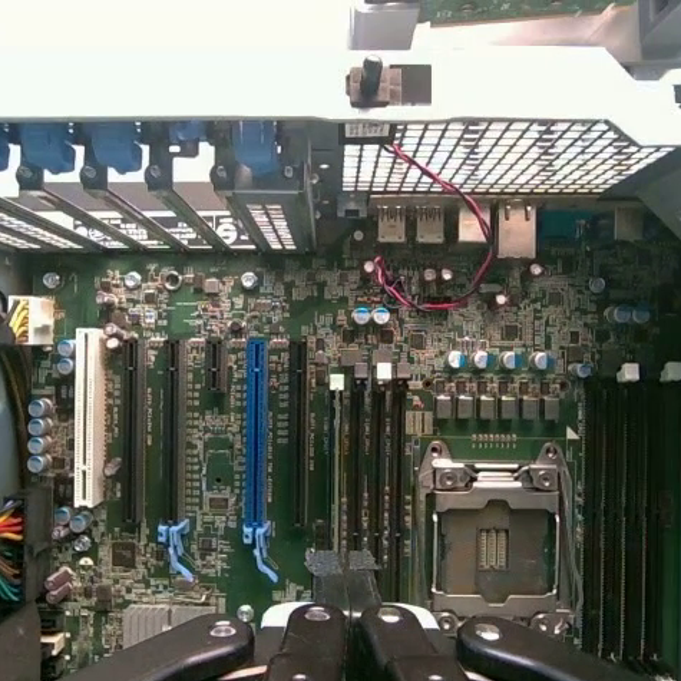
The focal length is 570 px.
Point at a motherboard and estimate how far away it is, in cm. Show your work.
Location: (250, 415)
Edge pixels: (30, 447), (656, 432)
Apparent span = sqrt((656 - 30)**2 + (447 - 432)**2) = 626 px
True span ~ 30.6 cm
Distance = focal length * true span / apparent span = 570 * 30.6 / 626 = 27.9 cm
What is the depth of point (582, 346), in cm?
27.7
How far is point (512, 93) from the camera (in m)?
0.129
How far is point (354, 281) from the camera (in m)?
0.280
